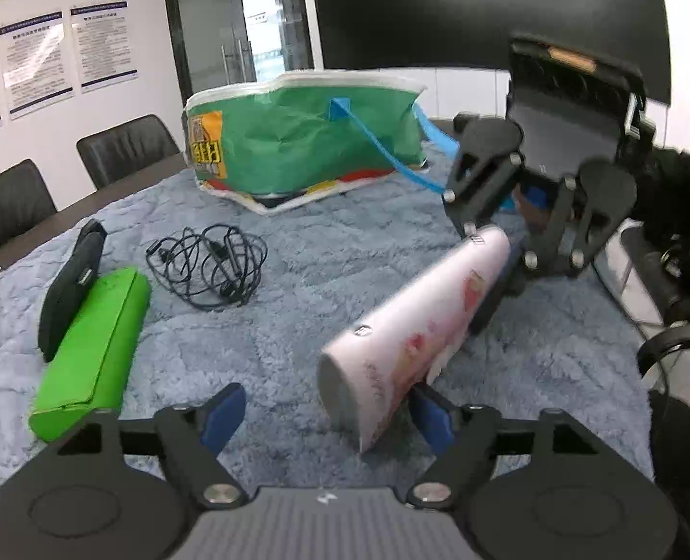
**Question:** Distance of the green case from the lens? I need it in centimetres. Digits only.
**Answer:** 16.4

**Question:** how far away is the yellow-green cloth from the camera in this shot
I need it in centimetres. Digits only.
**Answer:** Not in the image

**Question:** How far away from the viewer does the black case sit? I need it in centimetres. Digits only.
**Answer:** 19.6

